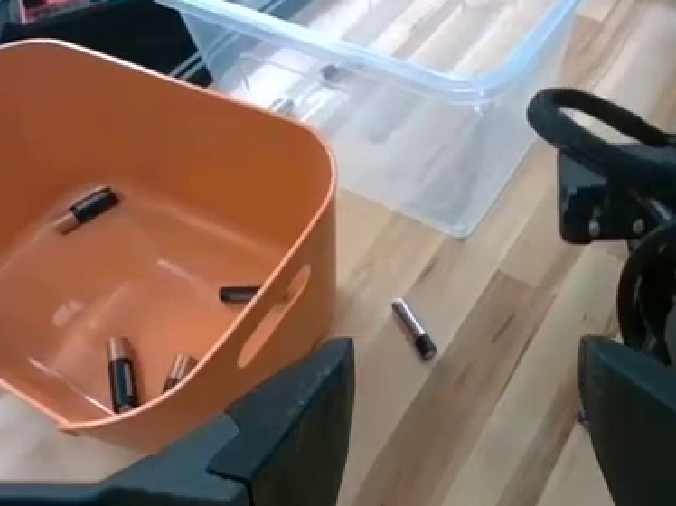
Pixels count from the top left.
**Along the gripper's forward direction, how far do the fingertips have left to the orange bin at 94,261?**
29.8 centimetres

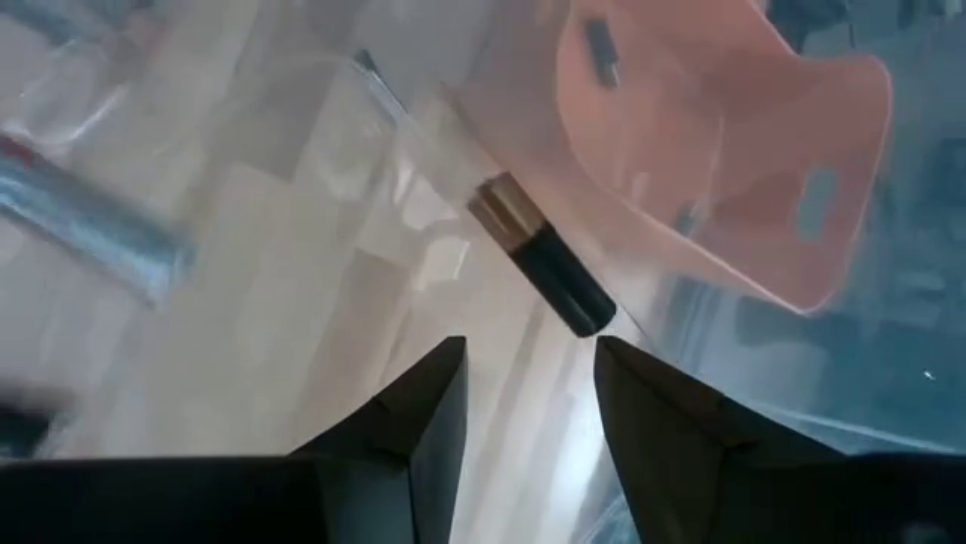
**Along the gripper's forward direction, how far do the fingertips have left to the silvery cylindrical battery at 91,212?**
11.7 centimetres

